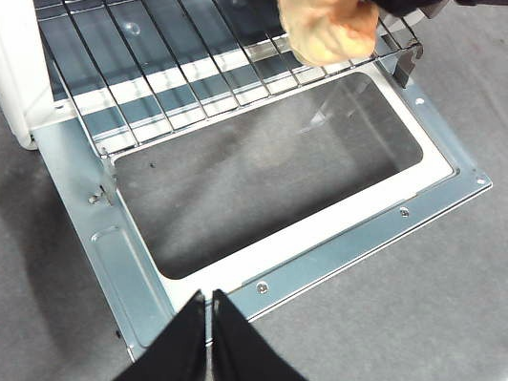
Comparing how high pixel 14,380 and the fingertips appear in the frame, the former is lower.
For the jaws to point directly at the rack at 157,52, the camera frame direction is up.
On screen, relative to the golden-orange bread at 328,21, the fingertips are lower.
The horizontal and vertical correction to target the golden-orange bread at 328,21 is 6.6cm to the right and 7.9cm up.
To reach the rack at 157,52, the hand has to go left.
